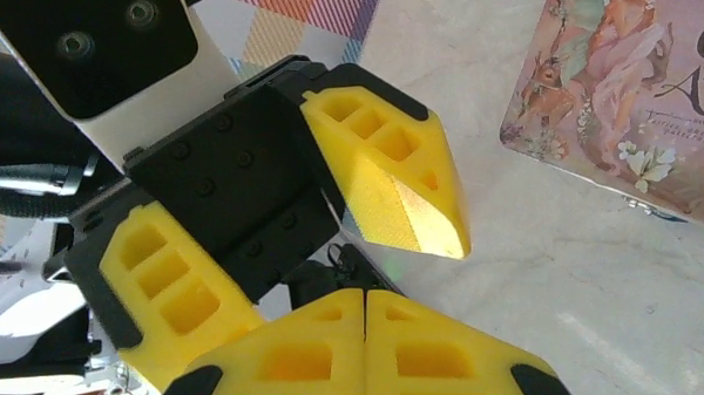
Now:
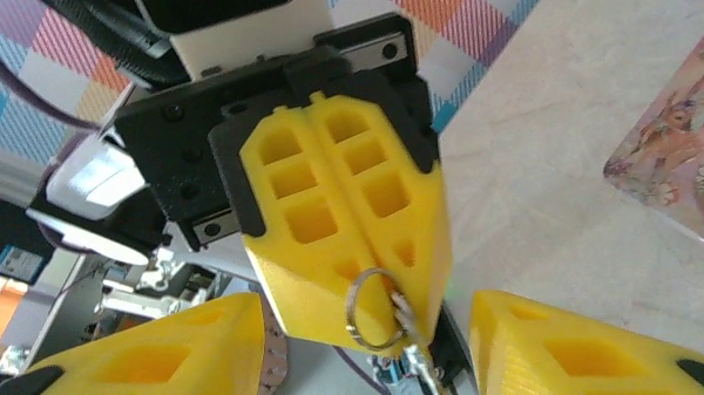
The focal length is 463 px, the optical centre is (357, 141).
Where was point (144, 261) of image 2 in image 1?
[77, 380]
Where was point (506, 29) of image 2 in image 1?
[368, 1]
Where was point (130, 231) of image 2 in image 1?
[50, 356]
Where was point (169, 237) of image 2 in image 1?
[99, 342]
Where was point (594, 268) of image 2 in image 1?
[513, 217]
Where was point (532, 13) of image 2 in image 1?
out of view
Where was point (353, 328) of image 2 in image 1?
moved
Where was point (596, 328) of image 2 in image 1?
on the gripper
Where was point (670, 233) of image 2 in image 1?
[566, 170]
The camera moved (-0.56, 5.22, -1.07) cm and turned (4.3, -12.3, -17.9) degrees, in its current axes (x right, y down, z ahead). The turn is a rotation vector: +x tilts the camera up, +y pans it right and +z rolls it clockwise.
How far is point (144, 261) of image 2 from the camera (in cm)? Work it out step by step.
Match in image 1: (77, 380)
Lens distortion: small
Without the rotation = (77, 380) rotated by (-4.3, 12.3, 17.9) degrees = (133, 318)
Parallax in y = 318 - 261 = 57 px
Pixels from centre = 318 - 141 = 177 px
Depth = (focal length × move down - pixels from centre × move ahead) / parallax = (463 × 5.22 - 177 × (-1.07)) / 57 = (2416.86 - (-189.39)) / 57 = 2606.25 / 57 = 45.7 cm
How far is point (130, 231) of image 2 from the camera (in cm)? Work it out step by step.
Match in image 1: (50, 356)
Lens distortion: small
Without the rotation = (50, 356) rotated by (-4.3, 12.3, 17.9) degrees = (120, 288)
Parallax in y = 288 - 231 = 57 px
Pixels from centre = 288 - 141 = 147 px
Depth = (focal length × move down - pixels from centre × move ahead) / parallax = (463 × 5.22 - 147 × (-1.07)) / 57 = (2416.86 - (-157.29)) / 57 = 2574.15 / 57 = 45.2 cm
